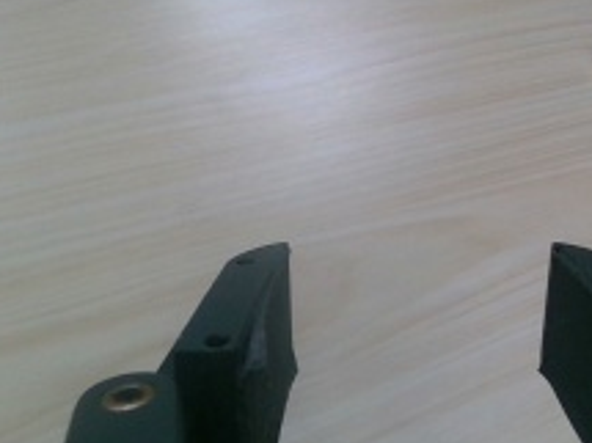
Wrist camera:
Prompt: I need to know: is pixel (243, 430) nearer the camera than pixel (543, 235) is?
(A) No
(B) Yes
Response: B

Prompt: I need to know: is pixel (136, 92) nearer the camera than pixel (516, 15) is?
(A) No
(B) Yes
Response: B

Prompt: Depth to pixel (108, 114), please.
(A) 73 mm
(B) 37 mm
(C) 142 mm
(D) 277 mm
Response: D

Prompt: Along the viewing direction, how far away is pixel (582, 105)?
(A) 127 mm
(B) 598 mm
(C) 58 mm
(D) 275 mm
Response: D

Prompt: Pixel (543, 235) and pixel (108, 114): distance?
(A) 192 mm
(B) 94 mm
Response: A

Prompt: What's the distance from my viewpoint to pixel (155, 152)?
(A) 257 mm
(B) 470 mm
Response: A

